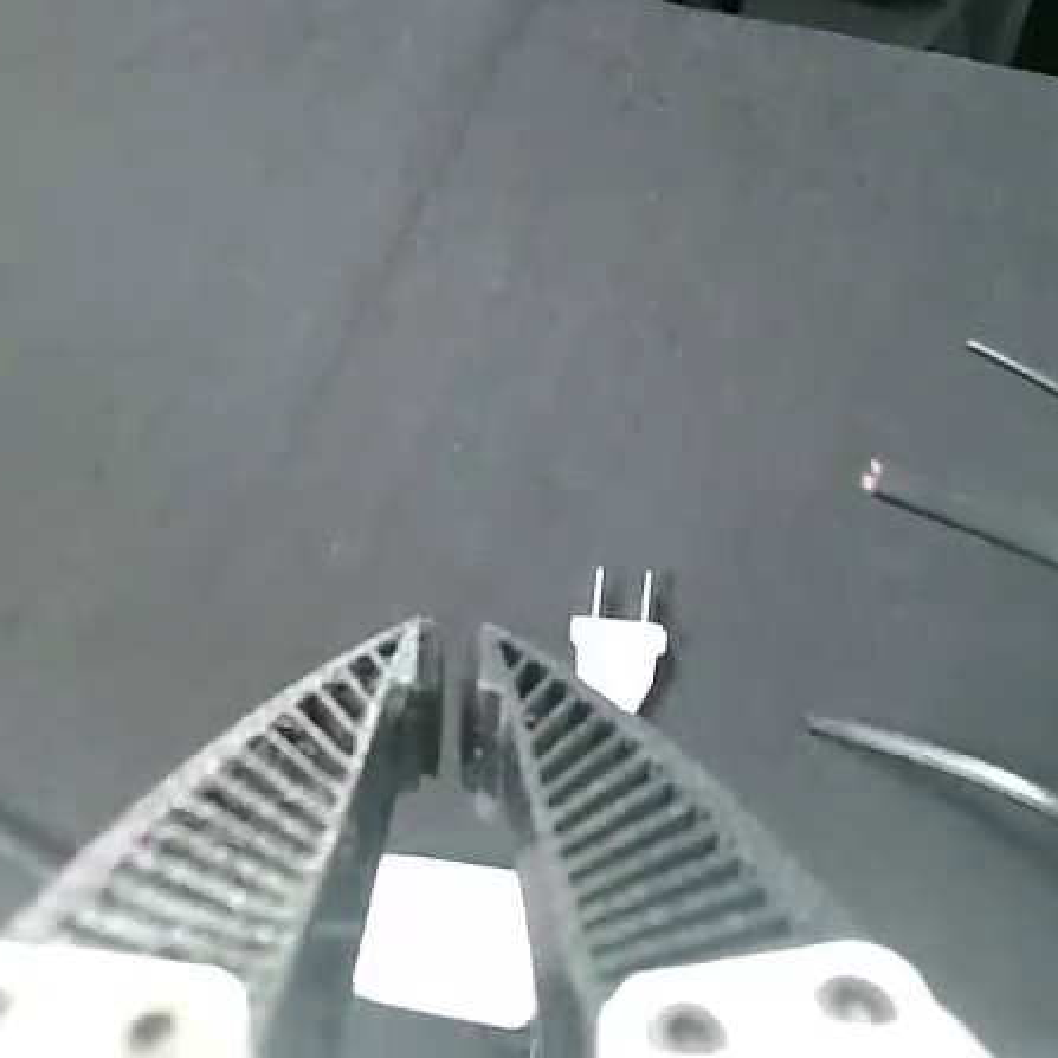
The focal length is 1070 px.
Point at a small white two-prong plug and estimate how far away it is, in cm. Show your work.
Location: (618, 644)
Endpoints: (574, 617), (663, 650)
Size in pixels = √((663 − 574)² + (650 − 617)²) = 95 px
Actual size ≈ 2.4 cm
Depth = focal length × actual size / size in pixels = 1070 × 2.4 / 95 = 27.0 cm
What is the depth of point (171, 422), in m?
0.323
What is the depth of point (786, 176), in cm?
30.5
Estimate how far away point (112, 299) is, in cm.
34.2
